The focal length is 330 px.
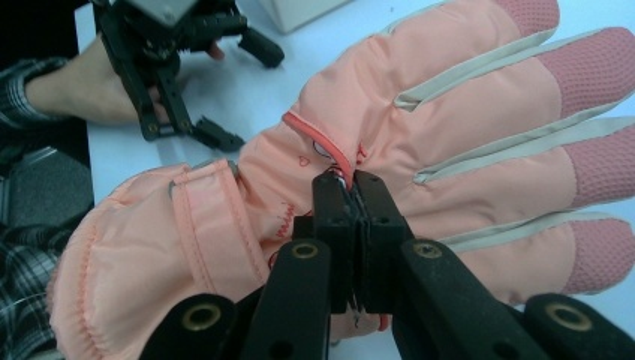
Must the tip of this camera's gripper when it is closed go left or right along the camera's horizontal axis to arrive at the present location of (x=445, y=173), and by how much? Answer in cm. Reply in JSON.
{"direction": "right", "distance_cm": 3.1}

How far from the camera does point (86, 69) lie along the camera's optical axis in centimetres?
26.5

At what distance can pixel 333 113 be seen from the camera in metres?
0.099

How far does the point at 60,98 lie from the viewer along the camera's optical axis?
0.283m

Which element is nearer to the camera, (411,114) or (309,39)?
(411,114)

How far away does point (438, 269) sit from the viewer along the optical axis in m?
0.063

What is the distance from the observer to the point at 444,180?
10.0 centimetres

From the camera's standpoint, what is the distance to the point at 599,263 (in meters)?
0.092

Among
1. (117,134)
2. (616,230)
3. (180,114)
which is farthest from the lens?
(117,134)

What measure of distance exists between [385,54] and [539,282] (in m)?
0.084

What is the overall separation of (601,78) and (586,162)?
0.025m

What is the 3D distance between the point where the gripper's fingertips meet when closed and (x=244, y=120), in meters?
0.205

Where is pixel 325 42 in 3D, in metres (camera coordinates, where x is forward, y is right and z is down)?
(0.315, 0.009, -0.133)

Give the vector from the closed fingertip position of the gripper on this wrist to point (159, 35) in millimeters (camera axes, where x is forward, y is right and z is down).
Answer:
(119, -121, -110)

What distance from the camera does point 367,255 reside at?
2.98 inches

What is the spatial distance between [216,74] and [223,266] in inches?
10.93

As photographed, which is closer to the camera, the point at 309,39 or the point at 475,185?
the point at 475,185

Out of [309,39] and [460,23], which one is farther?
[309,39]

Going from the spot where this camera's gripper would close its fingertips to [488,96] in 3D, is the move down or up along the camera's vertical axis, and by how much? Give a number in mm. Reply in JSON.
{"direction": "up", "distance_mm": 32}

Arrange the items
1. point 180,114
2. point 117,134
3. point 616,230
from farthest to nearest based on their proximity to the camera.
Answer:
point 117,134 → point 180,114 → point 616,230

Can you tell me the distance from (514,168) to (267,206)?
0.251 feet

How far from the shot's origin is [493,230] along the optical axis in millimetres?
98

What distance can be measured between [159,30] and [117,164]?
138 mm

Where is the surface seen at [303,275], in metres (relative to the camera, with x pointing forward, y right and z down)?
(0.061, -0.003, 0.018)

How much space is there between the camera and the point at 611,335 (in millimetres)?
49

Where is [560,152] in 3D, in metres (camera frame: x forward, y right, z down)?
(0.098, 0.074, -0.008)

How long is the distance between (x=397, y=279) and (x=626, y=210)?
0.733 ft
